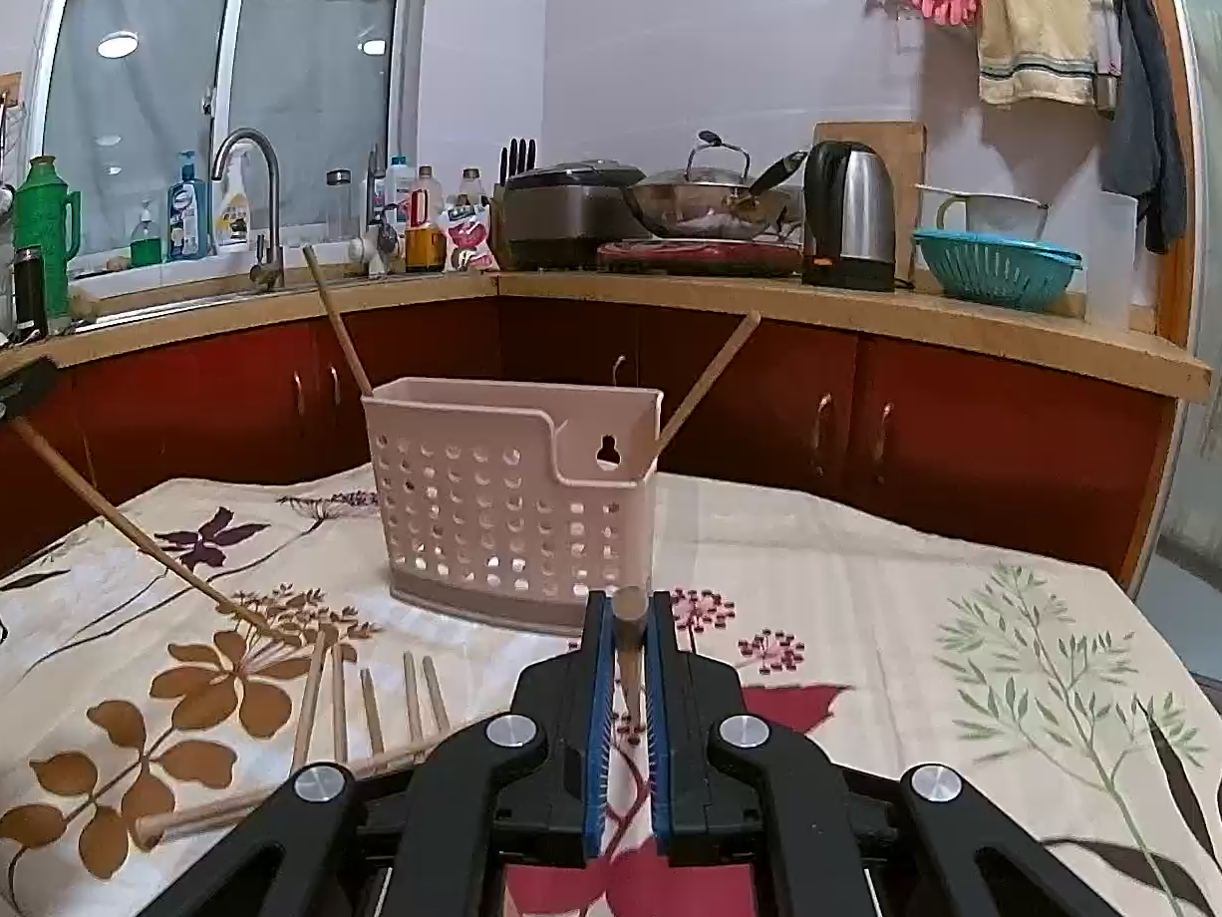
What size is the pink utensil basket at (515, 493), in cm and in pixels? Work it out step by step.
Physical size ≈ 16.0 cm
Opposite edges: (500, 625), (513, 382)
Size in the image = √((513 - 500)² + (625 - 382)²) = 243 px
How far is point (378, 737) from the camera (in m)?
0.280
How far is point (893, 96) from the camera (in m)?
1.032
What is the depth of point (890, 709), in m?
0.306
